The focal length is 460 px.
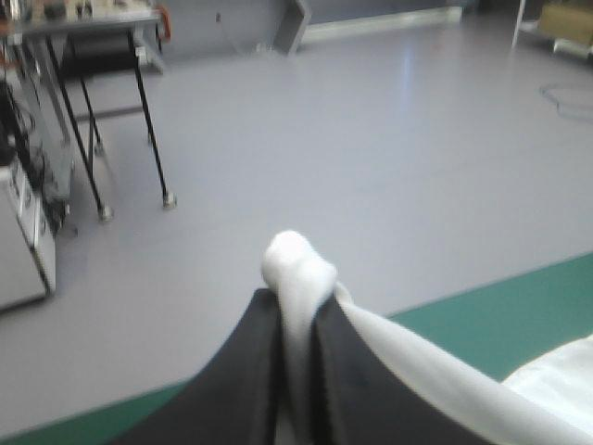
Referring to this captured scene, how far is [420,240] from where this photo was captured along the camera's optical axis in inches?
80.93

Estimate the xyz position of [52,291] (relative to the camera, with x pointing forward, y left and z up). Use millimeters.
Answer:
(2001, 1039, -398)

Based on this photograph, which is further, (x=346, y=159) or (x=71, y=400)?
(x=346, y=159)

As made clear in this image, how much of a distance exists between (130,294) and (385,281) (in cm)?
107.2

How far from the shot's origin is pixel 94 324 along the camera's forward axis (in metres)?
1.823

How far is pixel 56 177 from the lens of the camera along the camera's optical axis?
255.3cm

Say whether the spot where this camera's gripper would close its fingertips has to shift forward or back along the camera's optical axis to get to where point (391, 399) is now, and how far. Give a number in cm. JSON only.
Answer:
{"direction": "back", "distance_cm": 5.0}

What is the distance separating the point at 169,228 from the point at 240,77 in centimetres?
229.6

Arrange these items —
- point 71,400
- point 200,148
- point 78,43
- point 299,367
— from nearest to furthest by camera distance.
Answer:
point 299,367 → point 71,400 → point 78,43 → point 200,148

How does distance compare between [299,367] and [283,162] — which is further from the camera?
[283,162]

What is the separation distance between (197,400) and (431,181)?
8.355ft

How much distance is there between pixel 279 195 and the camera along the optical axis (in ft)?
8.178

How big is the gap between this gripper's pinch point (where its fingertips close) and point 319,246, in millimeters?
1961

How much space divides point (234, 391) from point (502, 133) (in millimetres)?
3188

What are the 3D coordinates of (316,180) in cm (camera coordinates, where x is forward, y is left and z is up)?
(259.2, -13.5, 11.0)

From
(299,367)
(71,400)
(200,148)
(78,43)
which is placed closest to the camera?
(299,367)

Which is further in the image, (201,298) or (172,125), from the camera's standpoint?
(172,125)

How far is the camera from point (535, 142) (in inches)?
109.81

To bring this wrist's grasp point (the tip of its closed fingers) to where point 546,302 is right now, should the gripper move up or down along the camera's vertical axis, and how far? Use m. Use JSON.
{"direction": "down", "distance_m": 0.157}

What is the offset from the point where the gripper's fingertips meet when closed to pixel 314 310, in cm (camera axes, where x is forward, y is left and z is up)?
(-1.9, -0.3, 0.7)

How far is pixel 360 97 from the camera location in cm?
359.5

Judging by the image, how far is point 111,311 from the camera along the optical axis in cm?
187.7

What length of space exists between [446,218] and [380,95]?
1671 mm

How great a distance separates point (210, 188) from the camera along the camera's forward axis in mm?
2617

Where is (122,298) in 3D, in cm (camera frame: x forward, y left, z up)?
(193.7, 71.3, -41.4)

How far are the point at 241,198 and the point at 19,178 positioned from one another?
102.9 centimetres

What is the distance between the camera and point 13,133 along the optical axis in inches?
82.36
